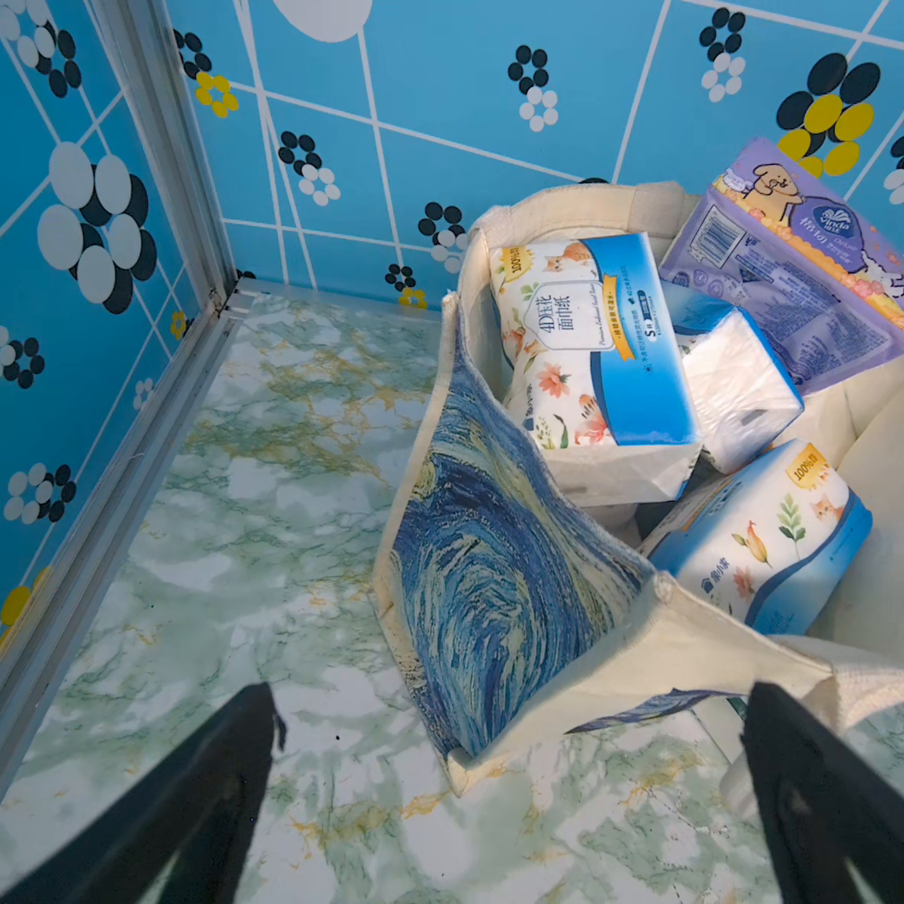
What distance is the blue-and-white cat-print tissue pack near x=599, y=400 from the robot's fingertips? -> 15.5 cm
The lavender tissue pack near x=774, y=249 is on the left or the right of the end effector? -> right
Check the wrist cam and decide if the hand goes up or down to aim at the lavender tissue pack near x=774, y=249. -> up
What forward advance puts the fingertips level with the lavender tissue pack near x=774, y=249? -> 22.9 cm
